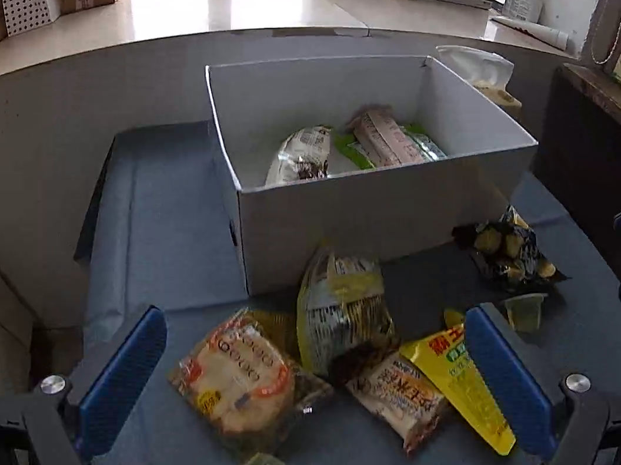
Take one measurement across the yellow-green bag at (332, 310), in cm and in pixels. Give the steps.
Physical size ≈ 6.3 cm
Opposite edges: (296, 319), (384, 298)
Size in the image = √((384 - 296)² + (319 - 298)²) = 90 px
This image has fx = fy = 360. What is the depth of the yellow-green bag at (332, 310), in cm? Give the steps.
Depth = focal length · physical size / size in the image = 360 · 6.3 / 90 = 25.2 cm
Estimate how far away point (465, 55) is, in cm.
45.4
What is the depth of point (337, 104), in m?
0.438
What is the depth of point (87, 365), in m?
0.070
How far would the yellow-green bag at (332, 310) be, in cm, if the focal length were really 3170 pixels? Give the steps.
Depth = focal length · physical size / size in the image = 3170 · 6.3 / 90 = 221.9 cm
